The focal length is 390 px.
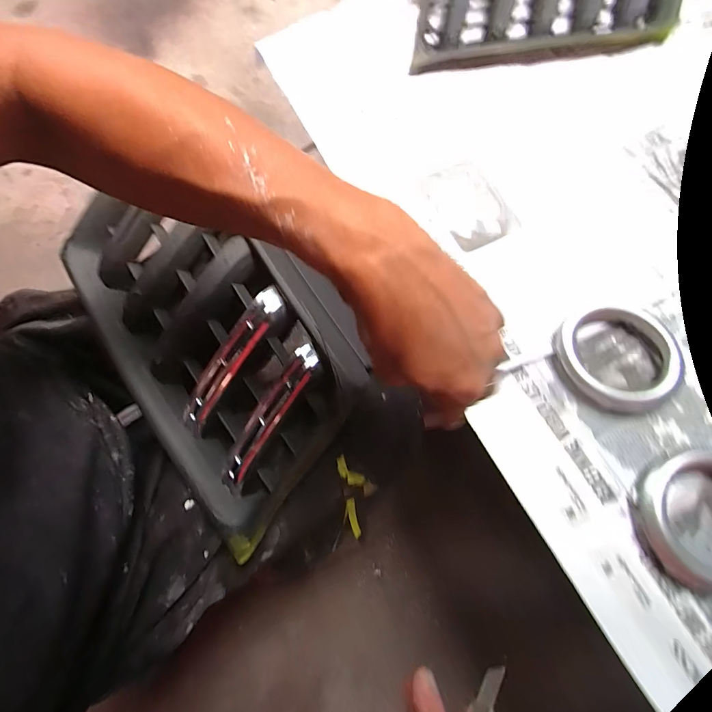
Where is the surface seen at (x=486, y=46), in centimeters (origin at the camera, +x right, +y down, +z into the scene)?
(16.6, -39.5, 49.7)

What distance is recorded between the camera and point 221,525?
314mm

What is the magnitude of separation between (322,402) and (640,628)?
30.2 centimetres

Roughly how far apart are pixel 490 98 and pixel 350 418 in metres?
0.479

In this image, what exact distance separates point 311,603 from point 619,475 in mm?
638

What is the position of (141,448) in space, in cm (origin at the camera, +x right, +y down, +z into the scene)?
(-20.8, 9.0, 37.7)

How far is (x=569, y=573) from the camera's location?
1.028 ft

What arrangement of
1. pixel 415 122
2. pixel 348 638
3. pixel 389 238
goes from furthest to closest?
pixel 348 638, pixel 415 122, pixel 389 238

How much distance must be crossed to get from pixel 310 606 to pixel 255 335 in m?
0.638

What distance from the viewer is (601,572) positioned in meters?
0.313

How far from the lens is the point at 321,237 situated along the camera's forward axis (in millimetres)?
187

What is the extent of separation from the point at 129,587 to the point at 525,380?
14.88 inches

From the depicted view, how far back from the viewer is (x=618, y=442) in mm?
343

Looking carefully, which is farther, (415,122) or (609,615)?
(415,122)

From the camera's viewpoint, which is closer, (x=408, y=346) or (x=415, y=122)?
(x=408, y=346)

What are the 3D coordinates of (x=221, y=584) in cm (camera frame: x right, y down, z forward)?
(-12.0, 20.3, 34.5)

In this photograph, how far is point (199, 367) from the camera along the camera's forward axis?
0.342 meters

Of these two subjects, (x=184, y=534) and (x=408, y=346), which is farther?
(x=184, y=534)

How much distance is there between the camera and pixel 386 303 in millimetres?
194

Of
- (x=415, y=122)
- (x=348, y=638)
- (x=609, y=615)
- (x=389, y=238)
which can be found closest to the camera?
(x=389, y=238)

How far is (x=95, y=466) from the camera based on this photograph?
29.9cm

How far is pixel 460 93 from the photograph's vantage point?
0.518 m

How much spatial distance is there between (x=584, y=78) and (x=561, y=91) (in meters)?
0.031
